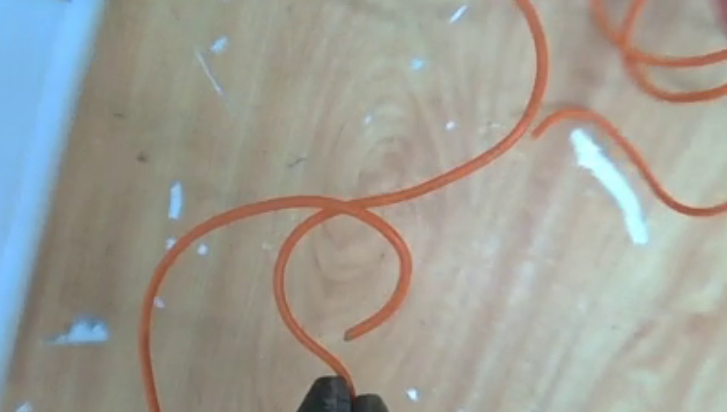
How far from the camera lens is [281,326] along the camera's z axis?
0.661ft

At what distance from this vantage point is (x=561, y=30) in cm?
19.0

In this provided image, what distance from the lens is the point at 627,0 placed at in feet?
0.622

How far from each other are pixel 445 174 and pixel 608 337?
0.205ft

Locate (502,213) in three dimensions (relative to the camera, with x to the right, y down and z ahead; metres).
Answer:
(0.035, 0.002, 0.198)

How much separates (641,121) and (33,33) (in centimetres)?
13.7

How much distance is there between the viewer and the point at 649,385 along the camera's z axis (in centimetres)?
21.1

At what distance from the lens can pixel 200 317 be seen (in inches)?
7.86

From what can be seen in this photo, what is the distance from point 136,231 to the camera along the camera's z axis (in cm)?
19.4

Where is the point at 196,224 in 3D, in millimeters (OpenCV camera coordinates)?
(-41, 5, 195)

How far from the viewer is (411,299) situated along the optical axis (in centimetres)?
20.2

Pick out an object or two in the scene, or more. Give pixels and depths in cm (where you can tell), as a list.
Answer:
- orange cable (546, 50)
- table (590, 352): 20.8 cm

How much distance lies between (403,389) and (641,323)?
6.5 cm

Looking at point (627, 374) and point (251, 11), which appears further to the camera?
point (627, 374)

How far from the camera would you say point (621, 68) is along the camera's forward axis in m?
0.193

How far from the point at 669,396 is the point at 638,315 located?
0.086ft
